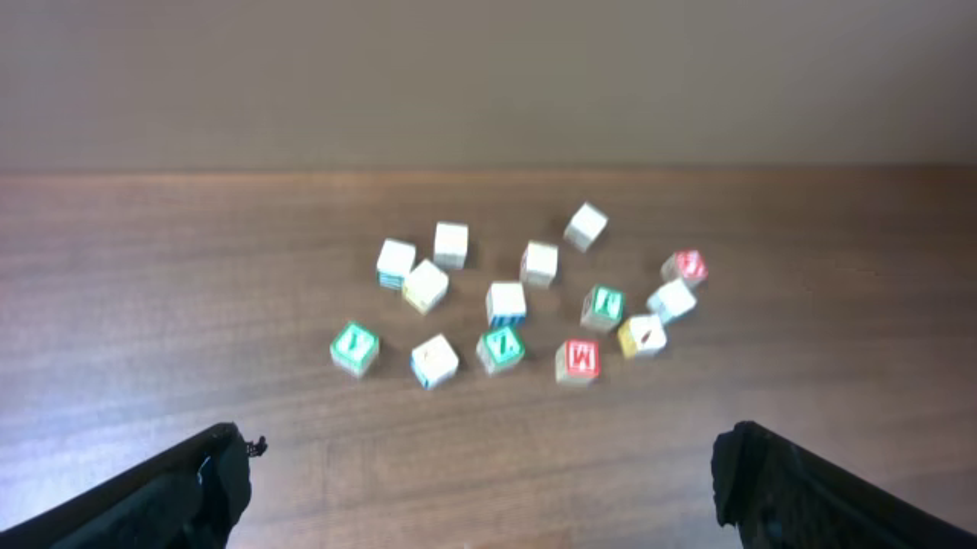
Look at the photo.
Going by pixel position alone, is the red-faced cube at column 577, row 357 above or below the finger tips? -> Above
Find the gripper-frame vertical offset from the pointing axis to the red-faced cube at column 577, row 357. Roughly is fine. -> Down by 19 cm
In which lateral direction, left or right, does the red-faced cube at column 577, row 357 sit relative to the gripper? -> Right
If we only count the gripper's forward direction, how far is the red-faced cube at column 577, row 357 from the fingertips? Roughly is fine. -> 29 cm
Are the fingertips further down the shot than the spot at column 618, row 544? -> No
